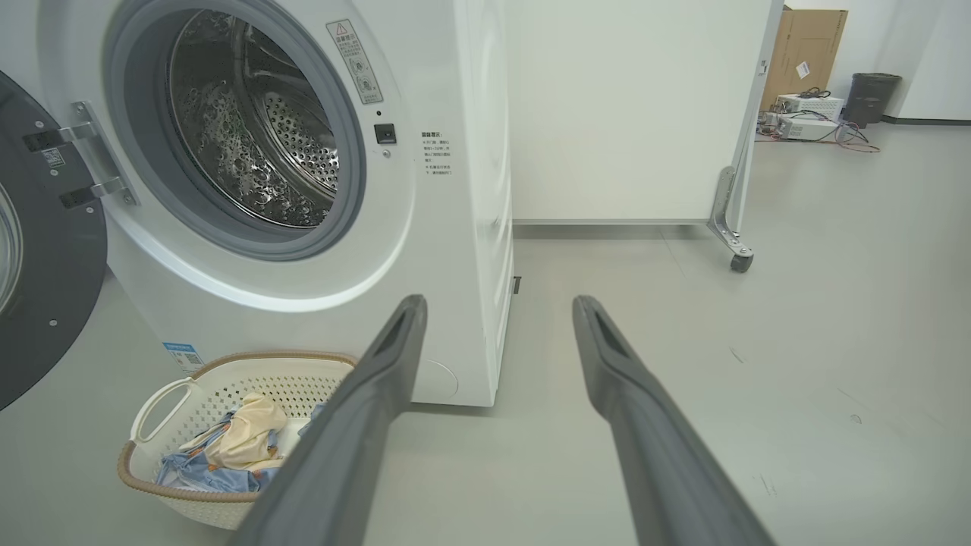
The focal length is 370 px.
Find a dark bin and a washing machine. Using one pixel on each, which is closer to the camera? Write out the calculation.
Dark bin: at (871, 92), depth ≈ 217.2 cm
Washing machine: at (254, 137), depth ≈ 63.9 cm
Comparison: 63.9 < 217.2
Closer: washing machine
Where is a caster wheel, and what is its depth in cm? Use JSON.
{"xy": [740, 260], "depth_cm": 90.8}
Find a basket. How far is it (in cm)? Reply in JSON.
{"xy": [298, 378], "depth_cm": 59.1}
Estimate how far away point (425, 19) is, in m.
0.32
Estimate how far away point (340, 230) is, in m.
0.47
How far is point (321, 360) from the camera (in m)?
0.57
